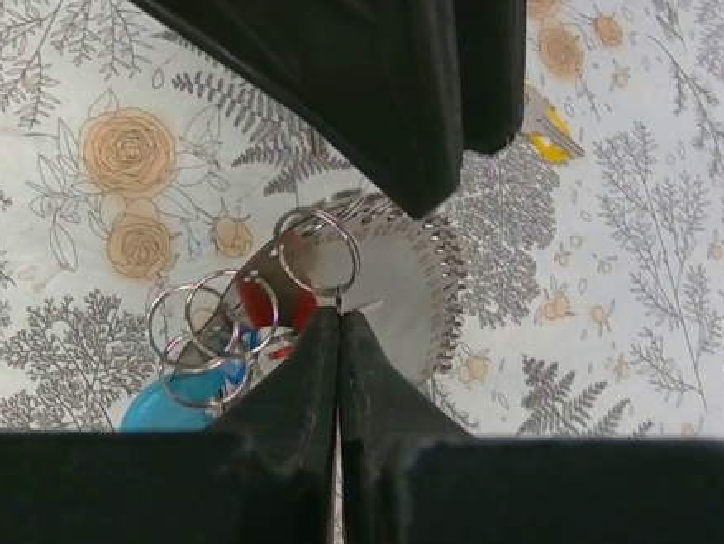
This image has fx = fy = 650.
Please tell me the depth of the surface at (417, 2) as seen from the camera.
Roughly 92 mm from the viewpoint.
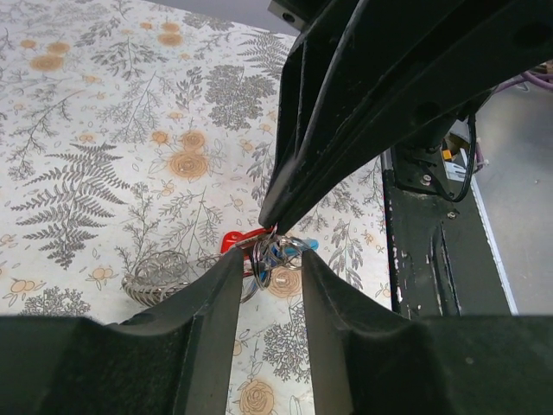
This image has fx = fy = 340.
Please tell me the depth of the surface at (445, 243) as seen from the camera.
Roughly 374 mm from the viewpoint.
